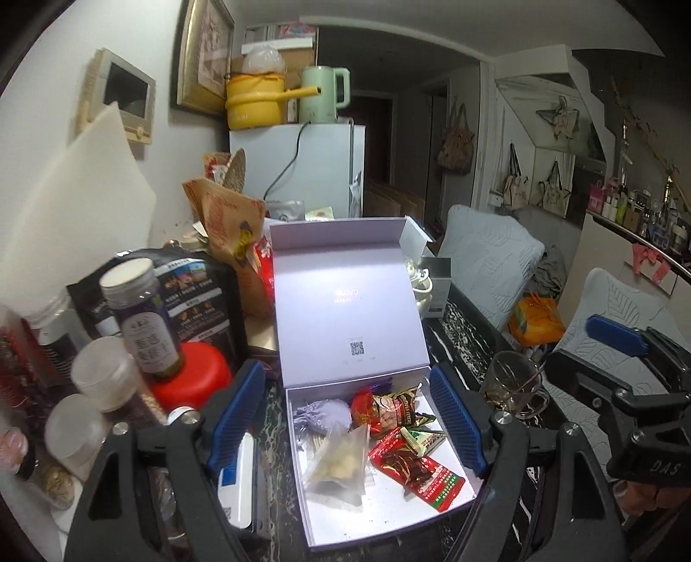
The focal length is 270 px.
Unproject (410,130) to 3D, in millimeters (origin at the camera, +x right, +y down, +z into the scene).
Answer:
(880, -2150, 2988)

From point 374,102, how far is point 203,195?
385.5 centimetres

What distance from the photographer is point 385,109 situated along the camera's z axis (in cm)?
316.7

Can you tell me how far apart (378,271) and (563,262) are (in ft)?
6.609

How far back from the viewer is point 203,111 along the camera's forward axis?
0.613 metres

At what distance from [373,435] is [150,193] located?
0.585 meters

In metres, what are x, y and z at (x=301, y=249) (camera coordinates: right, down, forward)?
(-0.071, -0.072, 0.436)

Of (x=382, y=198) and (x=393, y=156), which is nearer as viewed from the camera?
(x=382, y=198)

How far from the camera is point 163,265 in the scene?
0.269m

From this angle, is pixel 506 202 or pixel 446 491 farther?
pixel 506 202

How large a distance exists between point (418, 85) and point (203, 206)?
331.8 centimetres

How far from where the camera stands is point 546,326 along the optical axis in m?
1.214

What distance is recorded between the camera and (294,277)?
414 millimetres

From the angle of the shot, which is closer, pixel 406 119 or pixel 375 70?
pixel 375 70

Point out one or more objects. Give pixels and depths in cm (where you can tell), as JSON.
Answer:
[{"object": "purple-labelled bottle", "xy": [144, 320], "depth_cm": 18.7}, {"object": "open lilac gift box", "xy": [345, 302], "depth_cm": 40.8}, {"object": "glass mug", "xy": [513, 384]}, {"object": "lilac drawstring pouch", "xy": [321, 412], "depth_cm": 32.3}, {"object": "green triangular packet", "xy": [421, 438], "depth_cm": 30.3}, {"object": "red-lidded jar", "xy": [189, 381], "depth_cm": 23.0}]

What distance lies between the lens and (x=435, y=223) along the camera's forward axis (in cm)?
254.0

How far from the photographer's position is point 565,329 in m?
1.198

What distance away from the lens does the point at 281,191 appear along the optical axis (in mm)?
931
